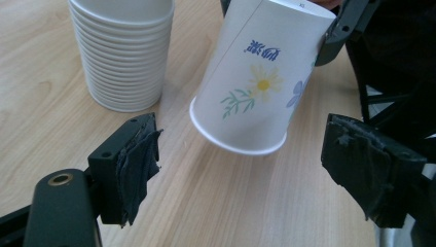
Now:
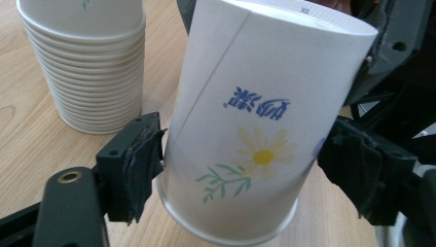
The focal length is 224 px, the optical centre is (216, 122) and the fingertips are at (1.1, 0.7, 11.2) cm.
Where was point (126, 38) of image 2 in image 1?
[157, 24]
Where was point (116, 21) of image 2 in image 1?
[150, 8]
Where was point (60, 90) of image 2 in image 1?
[94, 68]
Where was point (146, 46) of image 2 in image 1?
[171, 34]
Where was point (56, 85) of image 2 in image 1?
[91, 64]
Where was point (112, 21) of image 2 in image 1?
[147, 8]
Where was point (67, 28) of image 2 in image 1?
[107, 12]
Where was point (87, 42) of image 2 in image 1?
[124, 26]
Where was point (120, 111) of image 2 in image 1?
[145, 92]
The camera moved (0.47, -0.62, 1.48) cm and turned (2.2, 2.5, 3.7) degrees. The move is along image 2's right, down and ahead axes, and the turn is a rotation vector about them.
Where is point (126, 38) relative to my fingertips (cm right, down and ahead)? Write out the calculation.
In image 1: (157, 24)
Lens distortion: small
Corrected for the turn = (157, 24) rotated by (-2.2, -2.5, -3.7) degrees = (141, 37)
Parallax in x = 141 - 126 = 15 px
Pixels from centre = 141 - 216 = -75 px
Depth = (focal length * move right - pixels from centre * move ahead) / parallax = (224 * 0.47 - (-75) * 1.48) / 15 = (105.28 - (-111)) / 15 = 216.28 / 15 = 14.4 cm
Right of the camera = (x - centre x) * depth / focal length = (126 - 216) * 14.4 / 224 = -5.8 cm
Down from the camera = (y - centre y) * depth / focal length = (38 - 122) * 14.4 / 224 = -5.4 cm
Offset = (right, down, depth) - fingertips = (-5.8, -5.4, 14.4) - (1.1, 0.7, 11.2) = (-6.9, -6.1, 3.2) cm
Would the fingertips close on that exact spot? no
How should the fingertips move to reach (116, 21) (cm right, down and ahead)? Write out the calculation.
In image 1: (150, 8)
Lens distortion: small
Corrected for the turn = (150, 8) rotated by (-2.2, -2.5, -3.7) degrees = (134, 22)
Parallax in x = 134 - 116 = 18 px
Pixels from centre = 134 - 216 = -82 px
Depth = (focal length * move right - pixels from centre * move ahead) / parallax = (224 * 0.47 - (-82) * 1.48) / 18 = (105.28 - (-121.36)) / 18 = 226.64 / 18 = 12.6 cm
Right of the camera = (x - centre x) * depth / focal length = (116 - 216) * 12.6 / 224 = -5.6 cm
Down from the camera = (y - centre y) * depth / focal length = (21 - 122) * 12.6 / 224 = -5.7 cm
Offset = (right, down, depth) - fingertips = (-5.6, -5.7, 12.6) - (1.1, 0.7, 11.2) = (-6.7, -6.4, 1.4) cm
Would the fingertips close on that exact spot? no
